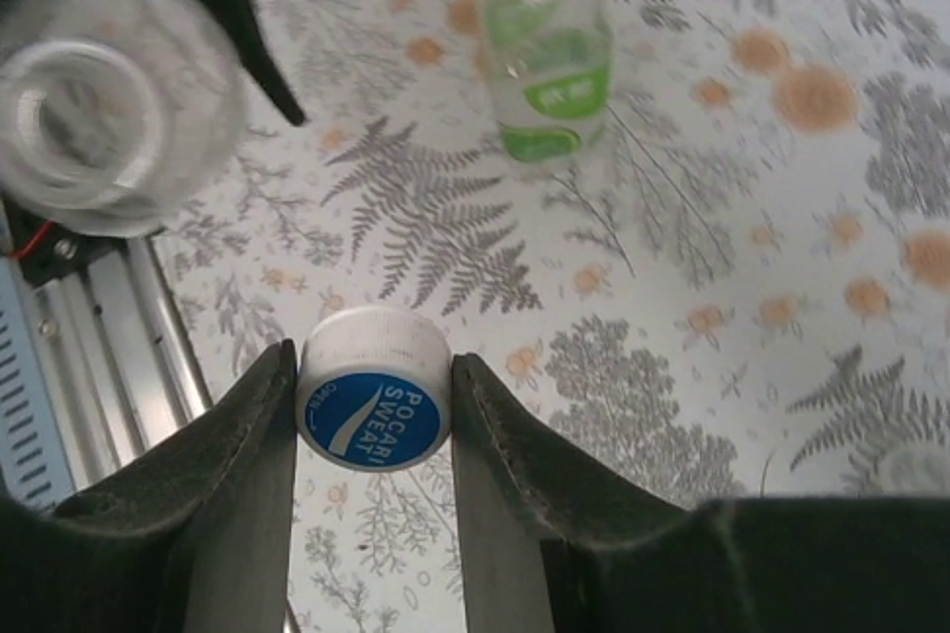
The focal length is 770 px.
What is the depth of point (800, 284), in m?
0.392
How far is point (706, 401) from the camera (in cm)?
38.3
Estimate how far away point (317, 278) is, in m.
0.453
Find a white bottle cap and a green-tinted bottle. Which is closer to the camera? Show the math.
White bottle cap: at (374, 407), depth ≈ 13.7 cm
Green-tinted bottle: at (544, 45), depth ≈ 34.1 cm
Depths: 13.7 < 34.1
Answer: white bottle cap
